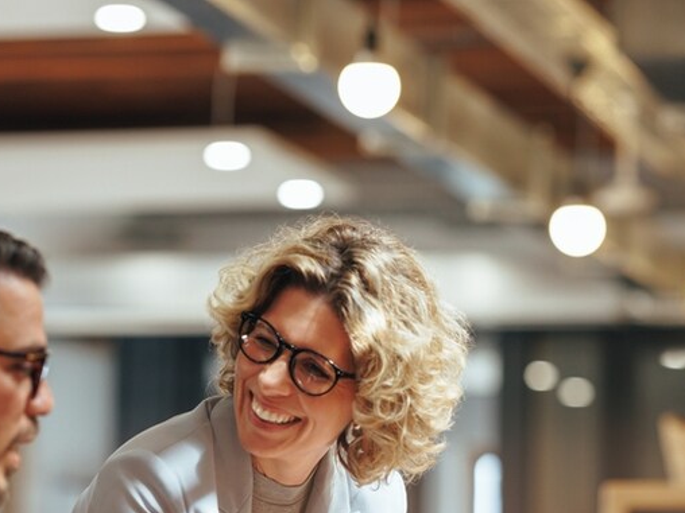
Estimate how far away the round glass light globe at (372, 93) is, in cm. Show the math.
Edge pixels: (336, 89), (401, 89)
Physical size ≈ 17.7 cm
Size in pixels = 401 - 336 = 65 px
Focal length ≈ 1900 px
Depth = focal length × physical size / size in pixels = 1900 × 17.7 / 65 = 517.4 cm
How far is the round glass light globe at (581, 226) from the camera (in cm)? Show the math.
Edge pixels: (547, 229), (607, 229)
Physical size ≈ 20.8 cm
Size in pixels = 607 - 547 = 60 px
Depth = focal length × physical size / size in pixels = 1900 × 20.8 / 60 = 658.7 cm
